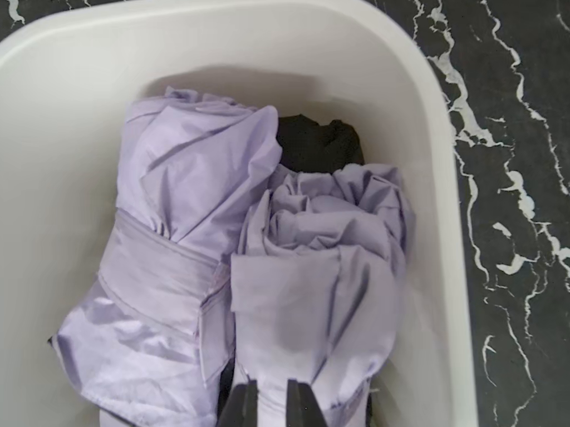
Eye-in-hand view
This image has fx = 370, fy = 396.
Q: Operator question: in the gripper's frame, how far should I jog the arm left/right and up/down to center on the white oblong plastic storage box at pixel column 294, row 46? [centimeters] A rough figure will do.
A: Right 1 centimeter, up 7 centimeters
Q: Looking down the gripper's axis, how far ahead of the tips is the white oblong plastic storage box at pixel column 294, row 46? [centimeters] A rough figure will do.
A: 8 centimeters
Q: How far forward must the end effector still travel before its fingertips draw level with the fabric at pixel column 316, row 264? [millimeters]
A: 33 millimeters
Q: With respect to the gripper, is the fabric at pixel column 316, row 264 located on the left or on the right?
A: Right
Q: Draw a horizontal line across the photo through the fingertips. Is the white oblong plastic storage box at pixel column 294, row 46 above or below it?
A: Above
